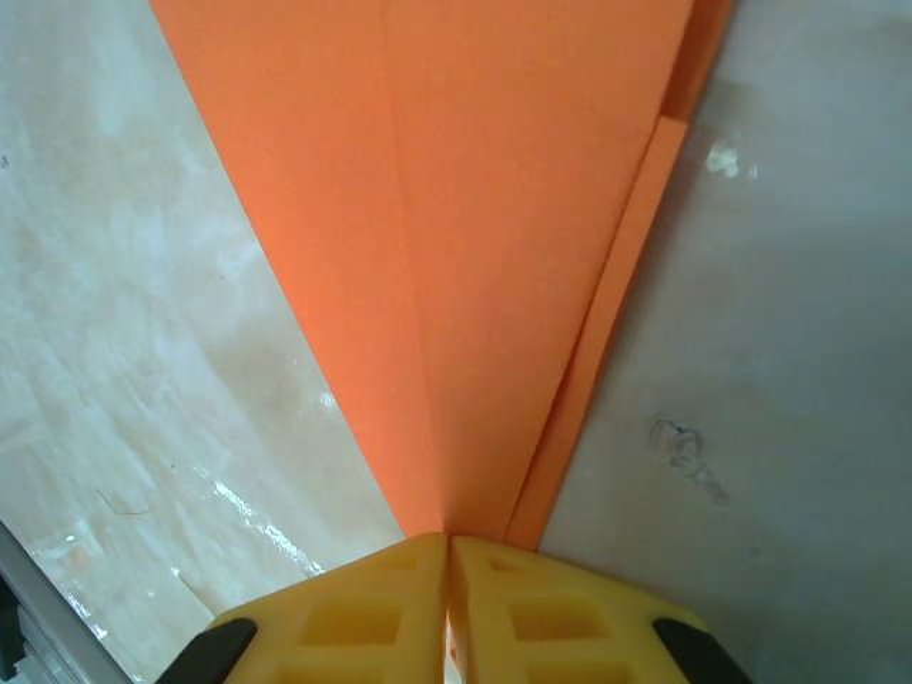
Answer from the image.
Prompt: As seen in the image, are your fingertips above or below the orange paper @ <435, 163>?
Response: below

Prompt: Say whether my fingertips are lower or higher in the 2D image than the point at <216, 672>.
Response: higher

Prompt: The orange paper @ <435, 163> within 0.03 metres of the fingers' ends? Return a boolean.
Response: false

